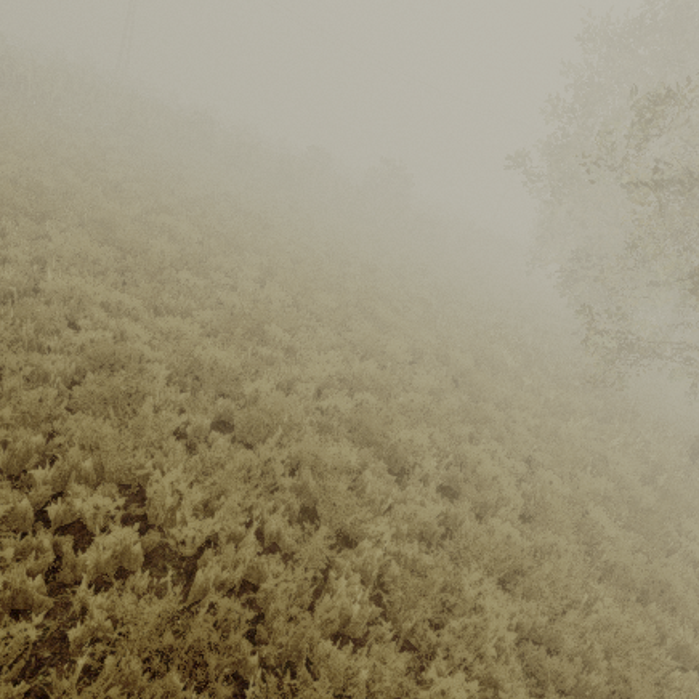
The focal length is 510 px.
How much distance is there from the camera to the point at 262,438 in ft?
21.1

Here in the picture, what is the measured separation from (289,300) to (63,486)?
21.2 ft

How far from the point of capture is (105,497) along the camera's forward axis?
454cm

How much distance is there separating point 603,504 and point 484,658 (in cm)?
451

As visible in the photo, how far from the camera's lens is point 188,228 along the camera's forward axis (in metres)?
12.3

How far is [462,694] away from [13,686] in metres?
3.14

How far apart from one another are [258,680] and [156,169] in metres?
17.6

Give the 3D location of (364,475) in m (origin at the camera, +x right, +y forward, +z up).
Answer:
(0.20, 6.55, -1.60)

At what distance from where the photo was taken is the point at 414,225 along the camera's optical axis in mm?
28081

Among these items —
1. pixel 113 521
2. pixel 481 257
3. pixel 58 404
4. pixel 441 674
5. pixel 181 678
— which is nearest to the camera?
pixel 181 678

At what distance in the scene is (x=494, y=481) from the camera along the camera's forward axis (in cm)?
725

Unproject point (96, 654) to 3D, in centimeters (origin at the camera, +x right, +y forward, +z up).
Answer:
(-169, 353, -205)

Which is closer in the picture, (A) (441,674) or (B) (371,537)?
(A) (441,674)

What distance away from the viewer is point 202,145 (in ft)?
85.2

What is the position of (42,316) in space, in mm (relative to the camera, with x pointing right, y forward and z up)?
(-4037, 6939, 439)

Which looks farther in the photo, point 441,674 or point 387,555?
point 387,555

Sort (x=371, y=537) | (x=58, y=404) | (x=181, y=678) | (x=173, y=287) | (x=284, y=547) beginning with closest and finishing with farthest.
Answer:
(x=181, y=678)
(x=284, y=547)
(x=371, y=537)
(x=58, y=404)
(x=173, y=287)

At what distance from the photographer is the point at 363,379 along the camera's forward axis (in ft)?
28.5

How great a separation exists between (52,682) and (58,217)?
9315mm

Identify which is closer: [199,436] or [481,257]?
[199,436]

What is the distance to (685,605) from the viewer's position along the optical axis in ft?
20.6

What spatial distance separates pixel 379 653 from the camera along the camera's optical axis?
4.17m
